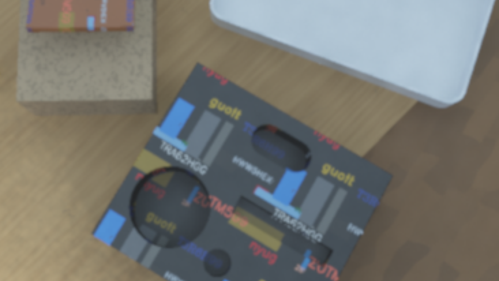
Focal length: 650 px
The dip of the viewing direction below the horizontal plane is 80°.
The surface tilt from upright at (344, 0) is 90°.
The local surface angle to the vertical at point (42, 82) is 90°.
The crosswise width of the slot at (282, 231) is 1.1 cm.
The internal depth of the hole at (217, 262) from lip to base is 1.3 cm.
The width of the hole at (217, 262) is 1.4 cm.
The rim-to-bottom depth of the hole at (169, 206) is 3.1 cm.
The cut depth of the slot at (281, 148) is 1.8 cm.
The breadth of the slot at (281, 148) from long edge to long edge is 1.8 cm.
